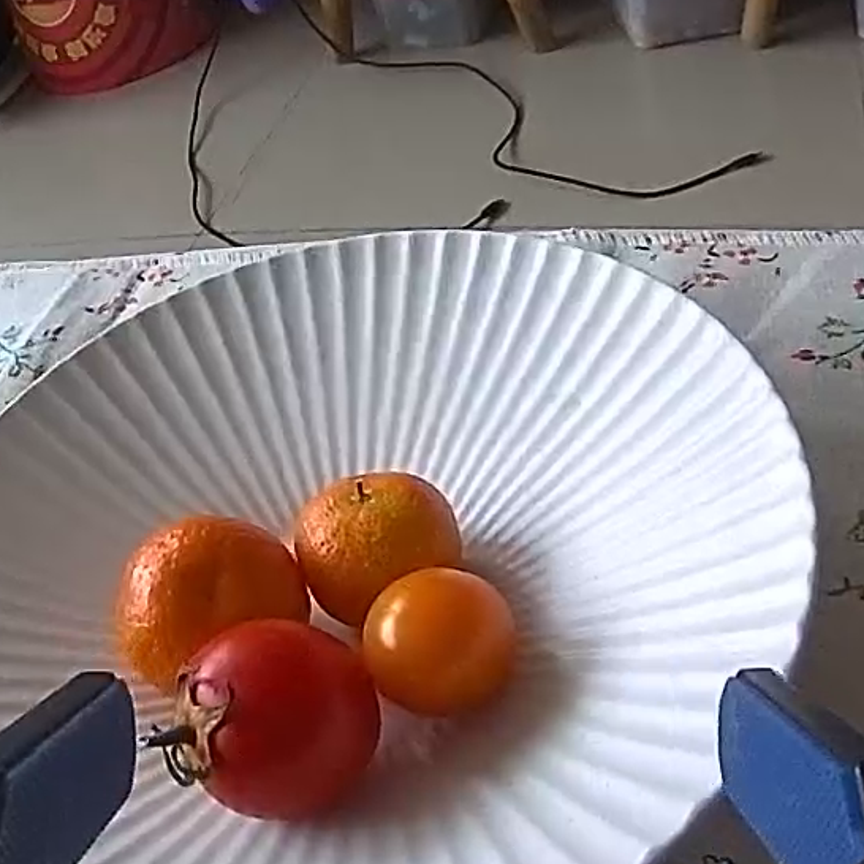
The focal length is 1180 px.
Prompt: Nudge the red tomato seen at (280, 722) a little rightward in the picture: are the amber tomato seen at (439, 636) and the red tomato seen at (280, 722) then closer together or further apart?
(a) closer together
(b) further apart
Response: (a) closer together

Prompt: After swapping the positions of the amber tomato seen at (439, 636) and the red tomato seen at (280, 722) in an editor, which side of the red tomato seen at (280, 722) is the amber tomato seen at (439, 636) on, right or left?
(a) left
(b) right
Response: (a) left

